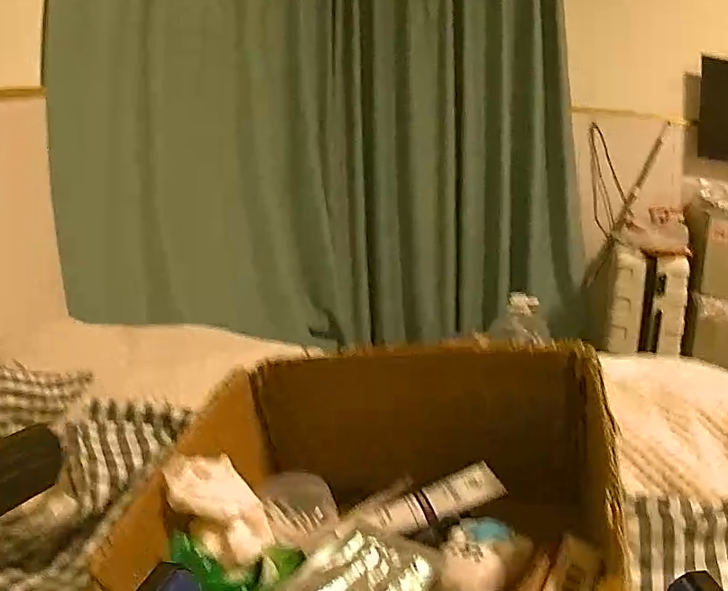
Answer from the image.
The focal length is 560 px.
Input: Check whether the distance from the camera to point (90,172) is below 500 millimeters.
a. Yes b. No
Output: b
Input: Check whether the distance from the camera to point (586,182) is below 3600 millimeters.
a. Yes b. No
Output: a
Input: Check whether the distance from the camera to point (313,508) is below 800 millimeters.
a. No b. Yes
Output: b
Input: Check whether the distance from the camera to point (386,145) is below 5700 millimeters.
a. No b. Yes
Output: b
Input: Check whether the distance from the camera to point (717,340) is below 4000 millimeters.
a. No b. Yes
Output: b
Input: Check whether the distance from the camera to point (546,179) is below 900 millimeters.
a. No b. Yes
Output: a
